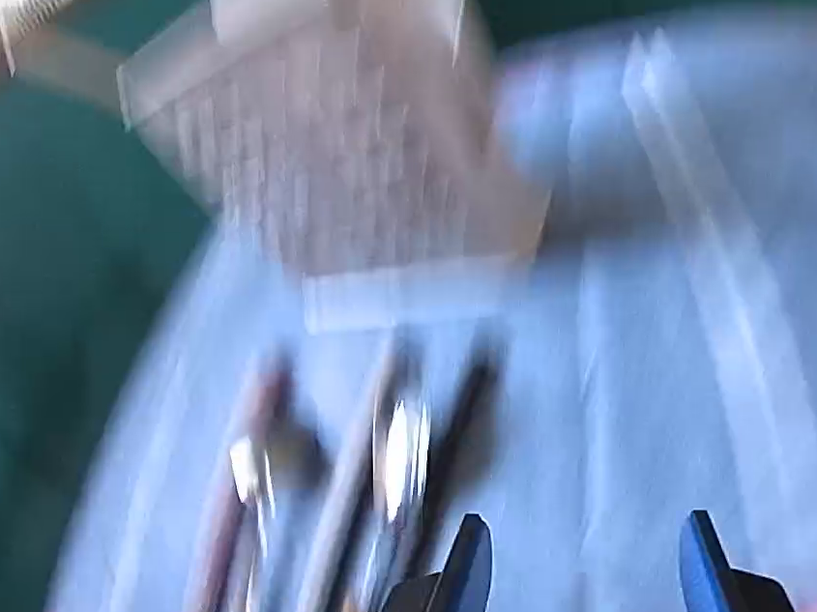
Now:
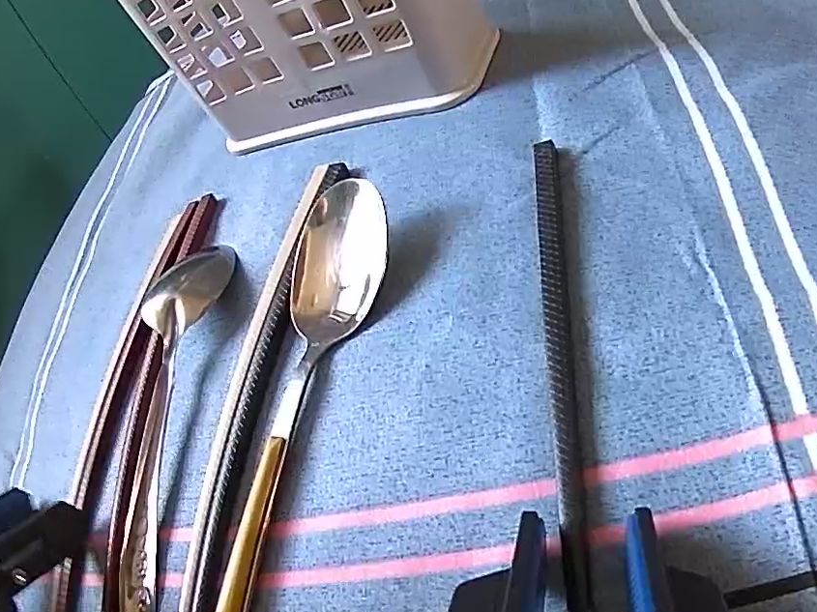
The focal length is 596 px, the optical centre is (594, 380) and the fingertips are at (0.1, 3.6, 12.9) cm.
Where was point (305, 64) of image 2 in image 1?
[366, 228]
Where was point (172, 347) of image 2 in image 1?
[261, 499]
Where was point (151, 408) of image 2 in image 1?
[244, 552]
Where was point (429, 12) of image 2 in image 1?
[476, 194]
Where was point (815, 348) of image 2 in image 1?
out of view
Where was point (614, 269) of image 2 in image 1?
[649, 458]
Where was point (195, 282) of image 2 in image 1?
[279, 436]
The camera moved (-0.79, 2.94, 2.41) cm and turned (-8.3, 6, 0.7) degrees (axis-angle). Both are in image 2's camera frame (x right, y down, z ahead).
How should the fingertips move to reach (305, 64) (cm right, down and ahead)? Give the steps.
In image 1: (366, 228)
Lens distortion: too large to triangulate
Depth by eye ≈ 19.5 cm
Right of the camera ≈ -11.7 cm
Down from the camera ≈ -12.8 cm
Offset = (right, down, depth) − fingertips = (-11.7, -12.8, 19.5) − (0.1, 3.6, 12.9) = (-11.8, -16.4, 6.6) cm
Would the fingertips close on that exact spot? no
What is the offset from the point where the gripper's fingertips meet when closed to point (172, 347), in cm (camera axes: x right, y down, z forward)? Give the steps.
In image 1: (261, 499)
Lens distortion: too large to triangulate
Depth by eye ≈ 17.0 cm
Right of the camera ≈ -14.8 cm
Down from the camera ≈ -1.1 cm
Offset = (right, down, depth) − fingertips = (-14.8, -1.1, 17.0) − (0.1, 3.6, 12.9) = (-14.9, -4.7, 4.1) cm
Would the fingertips close on that exact spot? no
